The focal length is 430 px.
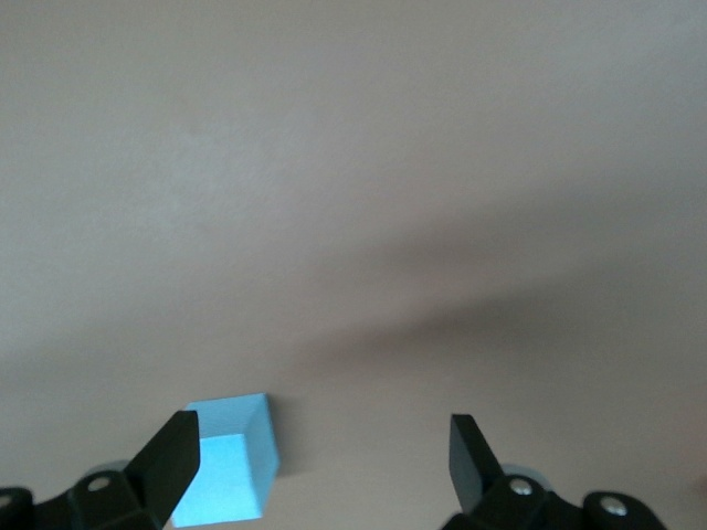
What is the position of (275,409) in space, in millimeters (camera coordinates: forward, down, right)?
(326, 109, -62)

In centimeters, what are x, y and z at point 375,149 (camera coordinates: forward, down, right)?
(29.6, -8.1, 1.3)

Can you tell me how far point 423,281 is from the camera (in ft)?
1.016

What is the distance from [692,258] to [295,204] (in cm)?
28.6

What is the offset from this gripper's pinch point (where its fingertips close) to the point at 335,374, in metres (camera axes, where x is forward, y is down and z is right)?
(0.158, 0.022, -0.005)

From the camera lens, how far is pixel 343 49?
0.937 ft

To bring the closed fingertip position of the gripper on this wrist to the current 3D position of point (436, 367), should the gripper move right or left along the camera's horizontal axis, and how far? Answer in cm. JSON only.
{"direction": "right", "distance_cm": 7.1}

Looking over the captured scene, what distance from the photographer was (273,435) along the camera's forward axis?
12.92 inches

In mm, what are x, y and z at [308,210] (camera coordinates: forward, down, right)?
(303, -40, -34)

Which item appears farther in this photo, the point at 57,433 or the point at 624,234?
the point at 57,433

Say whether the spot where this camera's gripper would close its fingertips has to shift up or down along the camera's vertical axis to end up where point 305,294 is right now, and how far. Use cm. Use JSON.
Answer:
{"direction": "up", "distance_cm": 4.0}

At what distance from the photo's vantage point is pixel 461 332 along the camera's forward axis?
315mm

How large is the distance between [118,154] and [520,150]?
0.920ft

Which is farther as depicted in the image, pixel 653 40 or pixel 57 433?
pixel 57 433

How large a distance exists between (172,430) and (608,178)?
12.04 inches

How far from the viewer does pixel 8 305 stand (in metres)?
0.316

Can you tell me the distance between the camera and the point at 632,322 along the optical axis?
0.312 metres

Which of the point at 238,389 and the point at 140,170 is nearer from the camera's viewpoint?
the point at 140,170

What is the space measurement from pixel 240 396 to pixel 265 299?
0.079m

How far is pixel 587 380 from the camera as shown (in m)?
0.320

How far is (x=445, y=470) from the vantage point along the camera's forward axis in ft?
1.094

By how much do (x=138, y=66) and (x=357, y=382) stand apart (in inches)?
10.67

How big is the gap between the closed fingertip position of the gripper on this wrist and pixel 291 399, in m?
0.171

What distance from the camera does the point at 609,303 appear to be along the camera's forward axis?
31.0 cm

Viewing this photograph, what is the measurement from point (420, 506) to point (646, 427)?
185 mm
